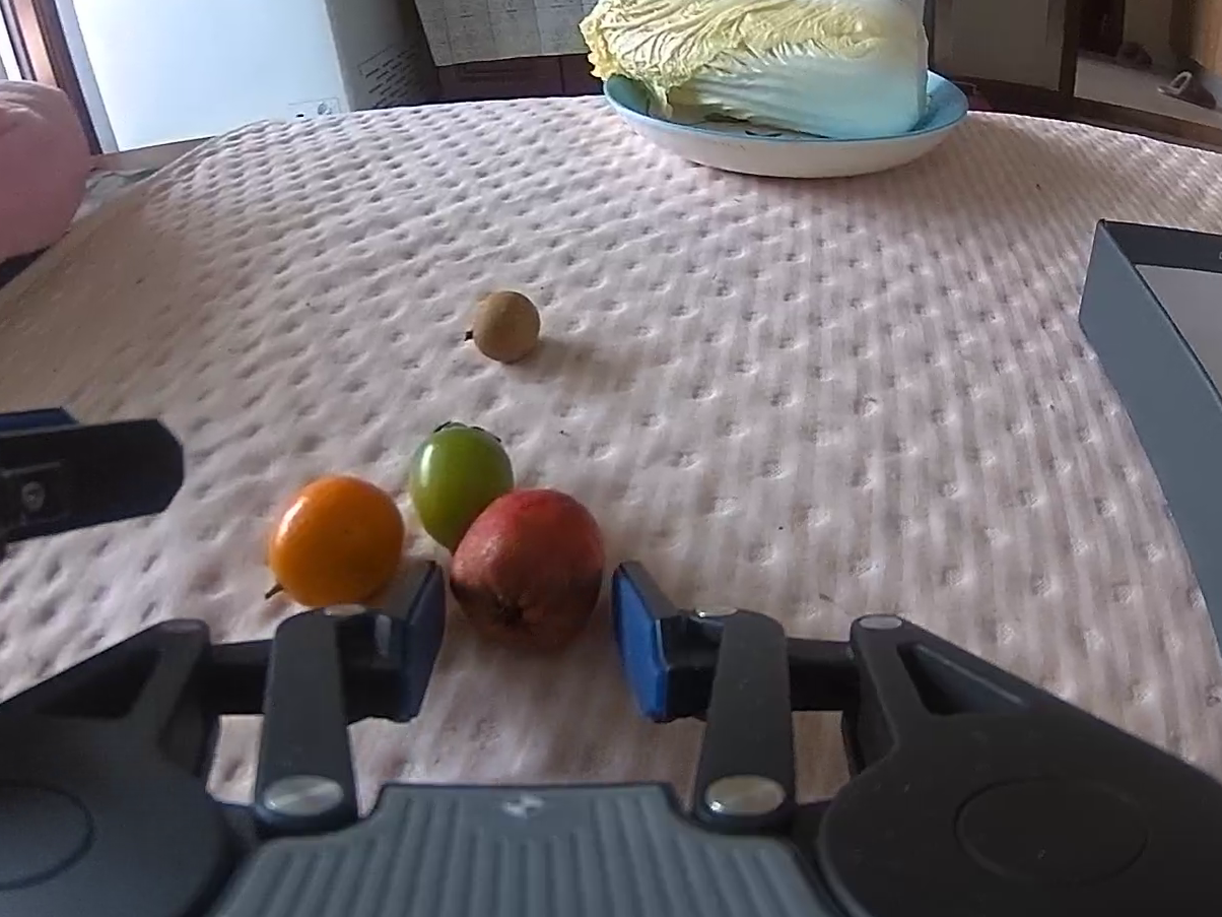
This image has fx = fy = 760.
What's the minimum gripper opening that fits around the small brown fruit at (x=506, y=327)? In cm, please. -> ~2.3 cm.
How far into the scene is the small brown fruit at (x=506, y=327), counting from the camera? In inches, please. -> ~9.7 in.
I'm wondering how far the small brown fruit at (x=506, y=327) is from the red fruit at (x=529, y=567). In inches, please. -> ~4.3 in.
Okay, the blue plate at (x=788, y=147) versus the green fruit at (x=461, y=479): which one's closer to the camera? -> The green fruit.
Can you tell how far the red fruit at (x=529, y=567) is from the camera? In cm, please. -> ~15.4 cm.
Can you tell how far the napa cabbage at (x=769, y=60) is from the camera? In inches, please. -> ~13.4 in.
